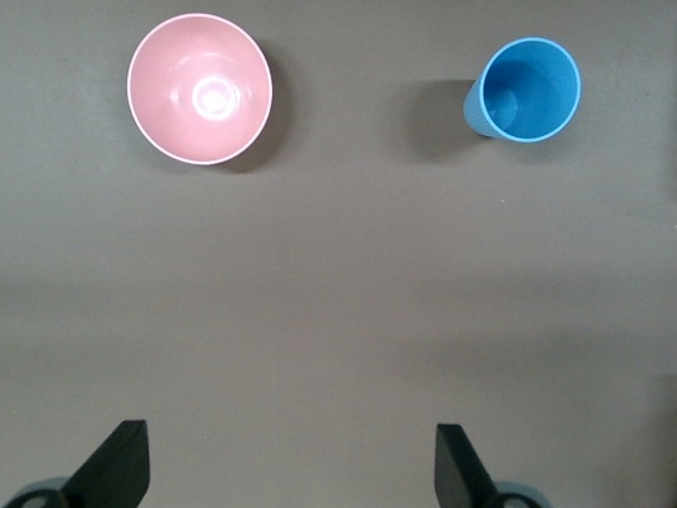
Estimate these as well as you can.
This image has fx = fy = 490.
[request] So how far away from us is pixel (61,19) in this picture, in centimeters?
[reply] 49.5 centimeters
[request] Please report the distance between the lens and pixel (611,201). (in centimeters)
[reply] 52.3 centimeters
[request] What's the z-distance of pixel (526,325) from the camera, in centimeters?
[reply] 54.3 centimeters
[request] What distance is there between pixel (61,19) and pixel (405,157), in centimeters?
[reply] 38.1 centimeters
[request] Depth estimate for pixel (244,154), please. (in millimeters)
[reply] 516 millimeters
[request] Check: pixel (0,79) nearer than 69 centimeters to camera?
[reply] Yep
